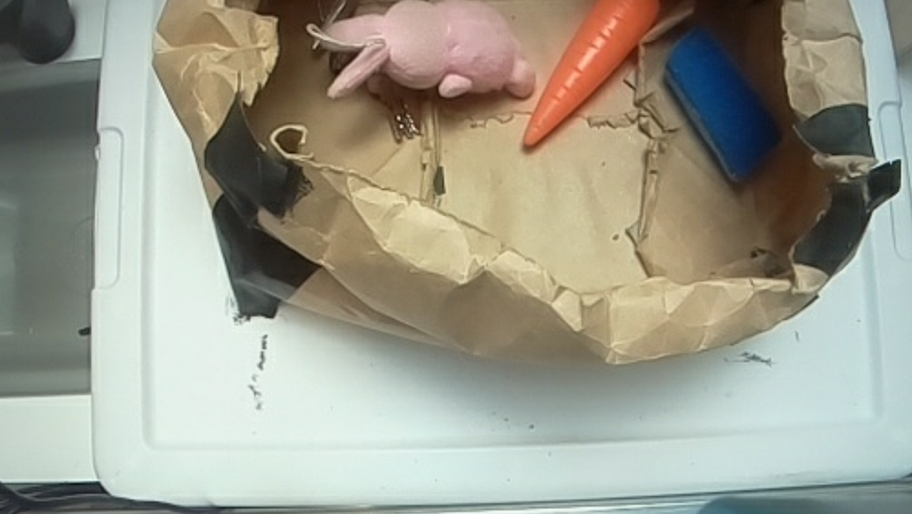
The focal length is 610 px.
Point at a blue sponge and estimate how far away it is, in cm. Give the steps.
Position in the image: (728, 114)
Edges: (679, 42), (761, 162)
Span in the image = √((761 - 679)² + (162 - 42)²) = 145 px
True span ≈ 7.0 cm
Depth = focal length · true span / span in the image = 610 · 7.0 / 145 = 29.4 cm
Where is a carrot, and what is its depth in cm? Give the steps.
Position in the image: (625, 11)
Edges: (568, 48), (606, 77)
Span in the image = √((606 - 568)² + (77 - 48)²) = 48 px
True span ≈ 2.3 cm
Depth = focal length · true span / span in the image = 610 · 2.3 / 48 = 29.2 cm
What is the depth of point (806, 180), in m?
0.257
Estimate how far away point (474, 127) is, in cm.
30.4
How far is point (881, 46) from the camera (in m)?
0.293
